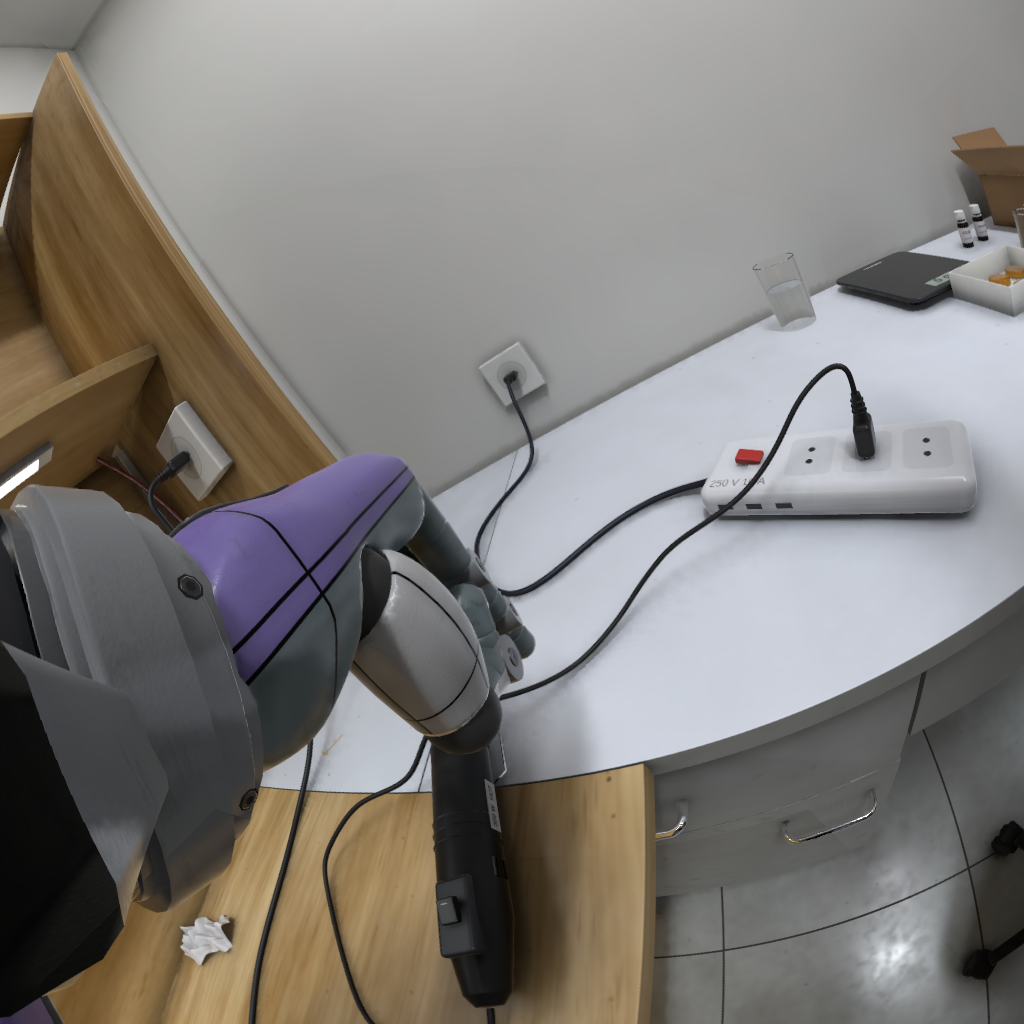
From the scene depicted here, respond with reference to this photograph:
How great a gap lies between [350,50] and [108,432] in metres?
0.737

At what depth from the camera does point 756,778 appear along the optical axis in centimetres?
24.9

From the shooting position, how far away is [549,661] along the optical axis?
326 mm

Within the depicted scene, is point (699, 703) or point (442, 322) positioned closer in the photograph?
point (699, 703)

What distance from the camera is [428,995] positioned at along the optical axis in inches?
5.32

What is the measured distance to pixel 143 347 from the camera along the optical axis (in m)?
0.302

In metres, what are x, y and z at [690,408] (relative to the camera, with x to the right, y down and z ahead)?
(0.225, -0.130, 0.512)

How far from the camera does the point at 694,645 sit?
0.256m

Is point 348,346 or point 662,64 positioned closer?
point 662,64

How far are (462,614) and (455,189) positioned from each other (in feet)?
2.370

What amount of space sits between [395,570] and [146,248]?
1.422 feet

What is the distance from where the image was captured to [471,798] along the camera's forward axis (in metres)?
0.217

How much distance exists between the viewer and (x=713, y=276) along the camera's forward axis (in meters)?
0.591

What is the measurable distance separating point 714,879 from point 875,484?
2.222ft

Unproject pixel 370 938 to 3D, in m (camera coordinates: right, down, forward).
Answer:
(-0.094, 0.284, 0.183)

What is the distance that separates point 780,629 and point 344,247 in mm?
817

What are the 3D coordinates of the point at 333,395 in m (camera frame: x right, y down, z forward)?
(-0.353, -0.230, 0.799)

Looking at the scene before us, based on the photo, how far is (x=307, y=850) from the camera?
0.278m

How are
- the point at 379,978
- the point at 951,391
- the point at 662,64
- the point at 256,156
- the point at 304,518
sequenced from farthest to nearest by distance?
the point at 256,156
the point at 662,64
the point at 951,391
the point at 379,978
the point at 304,518

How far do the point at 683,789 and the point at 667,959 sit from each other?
0.714 meters

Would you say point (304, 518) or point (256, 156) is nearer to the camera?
point (304, 518)

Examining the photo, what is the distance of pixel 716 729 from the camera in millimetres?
201

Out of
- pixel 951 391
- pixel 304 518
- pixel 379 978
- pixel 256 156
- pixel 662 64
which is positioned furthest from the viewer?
pixel 256 156
